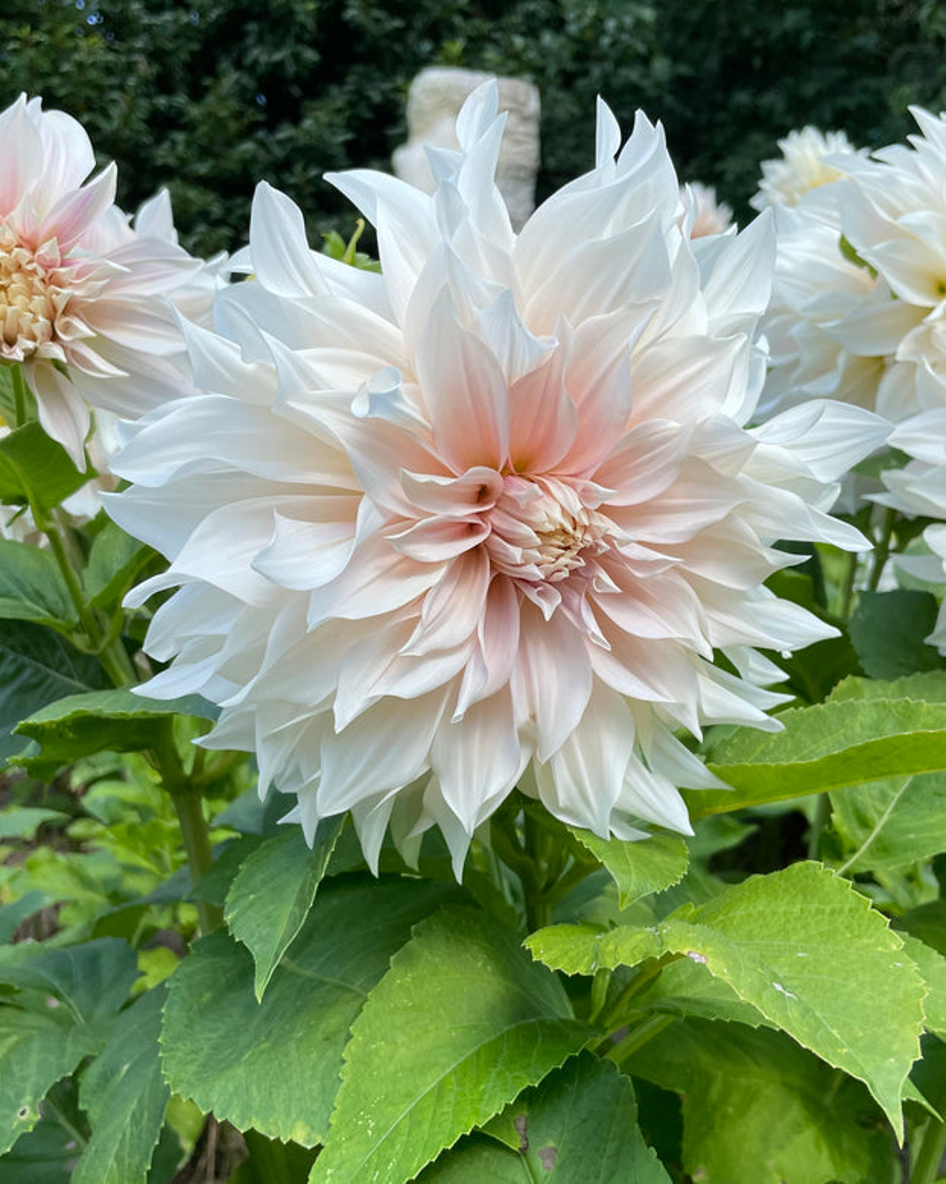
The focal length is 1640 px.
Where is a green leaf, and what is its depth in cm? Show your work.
Location: (791, 967)
Opposite edges: (542, 930), (922, 1012)
Span in pixels = sqrt((922 - 542)**2 + (1012 - 930)**2) = 389 px
Real span ~ 10.4 cm
Depth = focal length * real span / span in pixels = 1640 * 10.4 / 389 = 43.8 cm
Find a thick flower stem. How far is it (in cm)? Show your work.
Location: (189, 822)
Opposite edges: (168, 722), (215, 927)
Span in pixels = sqrt((215 - 168)**2 + (927 - 722)**2) = 210 px
Real span ~ 8.5 cm
Depth = focal length * real span / span in pixels = 1640 * 8.5 / 210 = 66.4 cm
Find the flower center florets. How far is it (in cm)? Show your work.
Location: (543, 530)
Opposite edges: (488, 521), (606, 541)
Span in pixels = sqrt((606 - 488)**2 + (541 - 521)**2) = 120 px
Real span ~ 3.4 cm
Depth = focal length * real span / span in pixels = 1640 * 3.4 / 120 = 46.5 cm
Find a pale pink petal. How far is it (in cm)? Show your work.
Location: (463, 393)
Opposite edges: (438, 299), (484, 464)
Span in pixels = sqrt((484 - 438)**2 + (464 - 299)**2) = 171 px
Real span ~ 4.7 cm
Depth = focal length * real span / span in pixels = 1640 * 4.7 / 171 = 45.1 cm
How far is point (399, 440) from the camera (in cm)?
45.3
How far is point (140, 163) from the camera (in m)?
4.364
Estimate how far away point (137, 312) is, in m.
0.670
